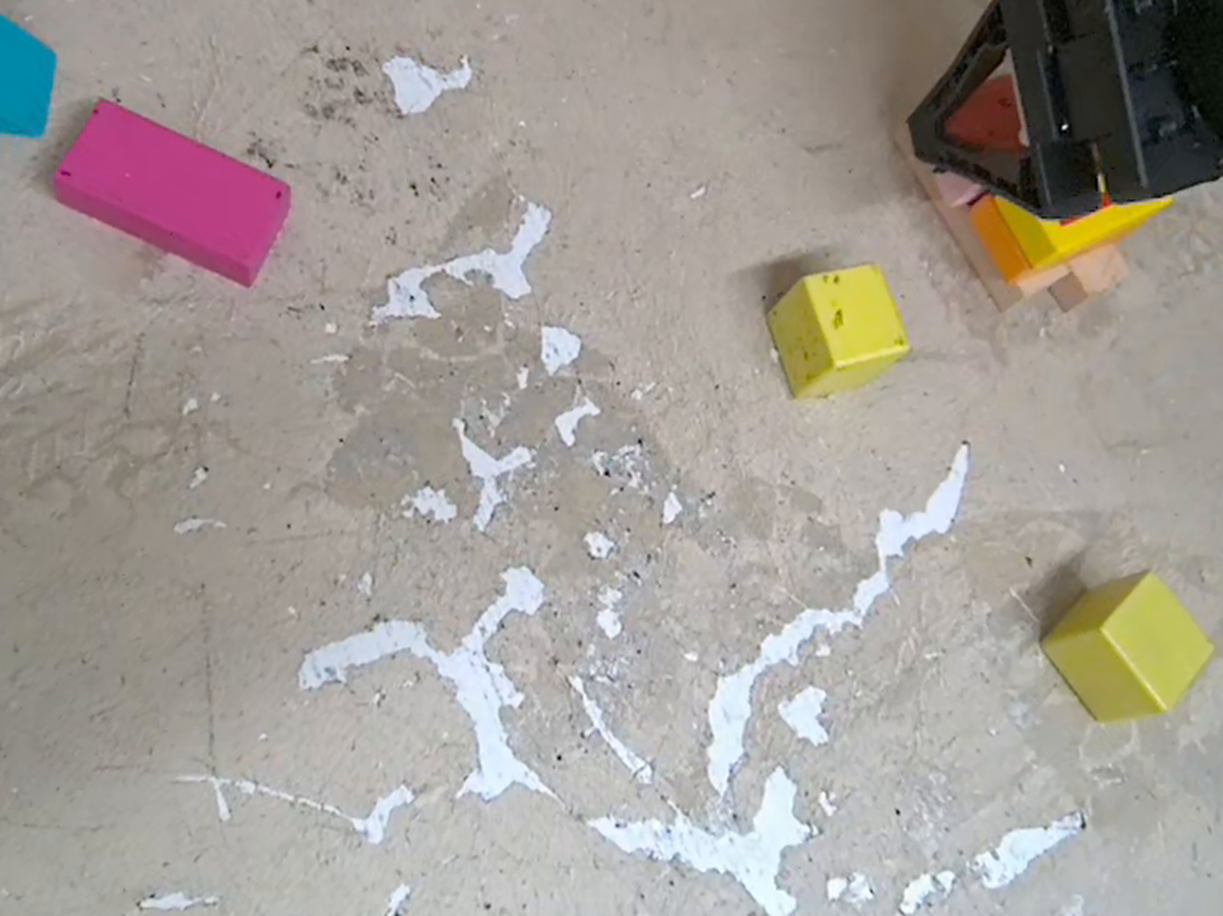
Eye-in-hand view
Sorting the cube at pixel [1128, 645] and the pink block at pixel [146, 180] by pixel row counted from the top, largest first, which ends up first in the list: the pink block at pixel [146, 180] or the cube at pixel [1128, 645]? -> the cube
If the cube at pixel [1128, 645] were moved slightly leftward in the frame, would it get farther from the pink block at pixel [146, 180] in the image? -> no
Is the pink block at pixel [146, 180]'s pixel column index in the image lower than the cube at pixel [1128, 645]'s? -> yes
